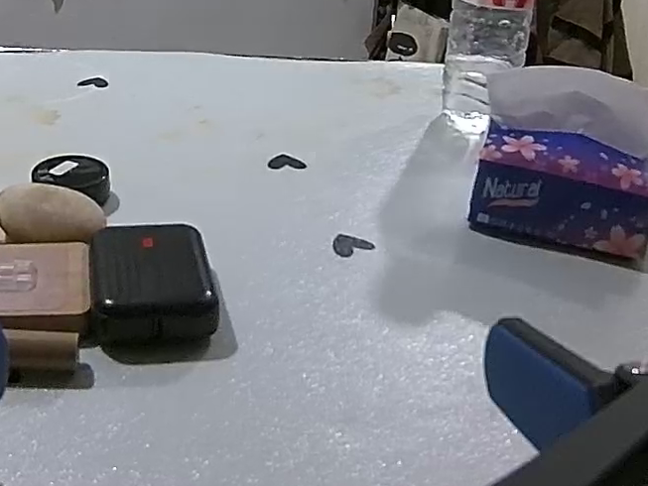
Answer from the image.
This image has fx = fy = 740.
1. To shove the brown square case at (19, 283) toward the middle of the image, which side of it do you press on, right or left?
Left
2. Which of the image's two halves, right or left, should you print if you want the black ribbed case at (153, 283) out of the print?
Right
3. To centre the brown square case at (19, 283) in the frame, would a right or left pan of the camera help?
Left
